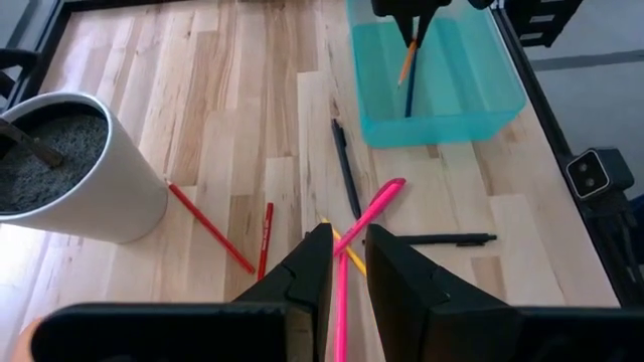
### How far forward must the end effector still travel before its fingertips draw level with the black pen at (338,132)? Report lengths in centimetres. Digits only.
33

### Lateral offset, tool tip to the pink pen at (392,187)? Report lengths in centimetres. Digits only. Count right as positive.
+7

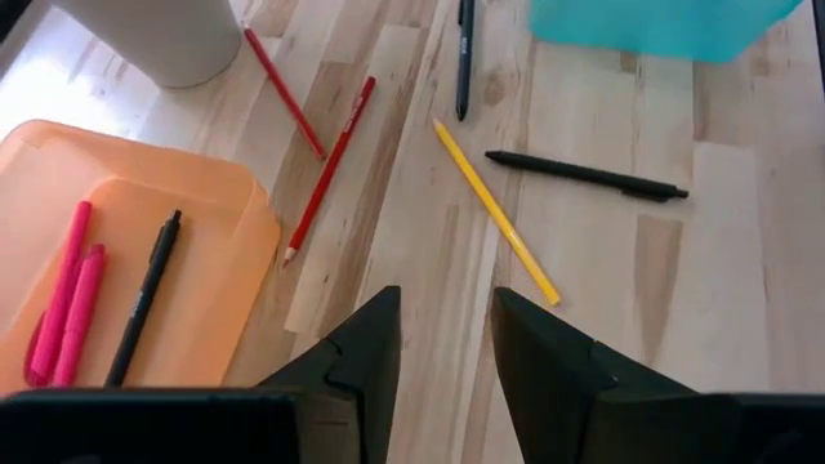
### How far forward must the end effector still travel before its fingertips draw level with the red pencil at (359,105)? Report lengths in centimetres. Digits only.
26

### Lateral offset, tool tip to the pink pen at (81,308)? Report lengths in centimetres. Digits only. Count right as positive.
-25

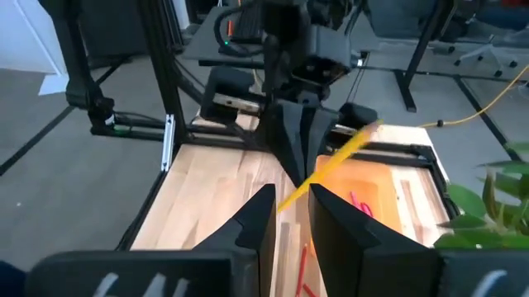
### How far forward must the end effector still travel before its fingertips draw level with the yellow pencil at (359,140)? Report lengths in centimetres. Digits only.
15

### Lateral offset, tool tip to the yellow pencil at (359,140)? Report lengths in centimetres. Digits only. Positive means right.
+8

